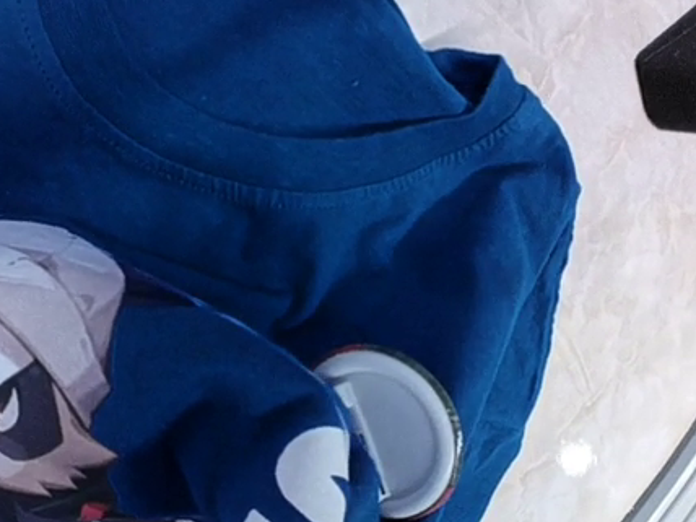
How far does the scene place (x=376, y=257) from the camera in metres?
0.17

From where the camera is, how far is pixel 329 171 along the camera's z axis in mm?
158

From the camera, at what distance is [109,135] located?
0.13 meters

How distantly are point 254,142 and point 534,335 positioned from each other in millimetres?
123

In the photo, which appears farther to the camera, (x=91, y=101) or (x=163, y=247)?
(x=163, y=247)

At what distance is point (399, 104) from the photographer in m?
0.16

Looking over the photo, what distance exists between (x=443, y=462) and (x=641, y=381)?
189mm

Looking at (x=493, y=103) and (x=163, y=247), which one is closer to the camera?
(x=163, y=247)

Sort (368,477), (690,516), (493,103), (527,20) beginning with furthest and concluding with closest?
1. (690,516)
2. (527,20)
3. (493,103)
4. (368,477)

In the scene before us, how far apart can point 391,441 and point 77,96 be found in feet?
0.35

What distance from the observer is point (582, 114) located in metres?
0.22

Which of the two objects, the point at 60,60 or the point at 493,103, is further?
the point at 493,103

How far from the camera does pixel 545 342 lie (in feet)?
0.67

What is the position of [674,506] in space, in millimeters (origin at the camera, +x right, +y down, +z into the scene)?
(201, 144, 284)

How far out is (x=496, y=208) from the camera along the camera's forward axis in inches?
6.98

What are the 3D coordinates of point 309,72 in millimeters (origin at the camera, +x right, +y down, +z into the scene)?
(-10, -51, 148)

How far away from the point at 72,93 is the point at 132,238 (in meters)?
0.04

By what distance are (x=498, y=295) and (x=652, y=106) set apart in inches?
3.52

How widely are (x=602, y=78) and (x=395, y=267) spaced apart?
0.14 metres

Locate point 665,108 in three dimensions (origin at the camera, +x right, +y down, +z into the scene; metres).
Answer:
(0.058, -0.028, 0.090)

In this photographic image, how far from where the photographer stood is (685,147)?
0.26 metres

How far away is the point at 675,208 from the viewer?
0.836 ft

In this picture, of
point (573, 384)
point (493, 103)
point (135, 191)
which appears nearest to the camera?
point (135, 191)
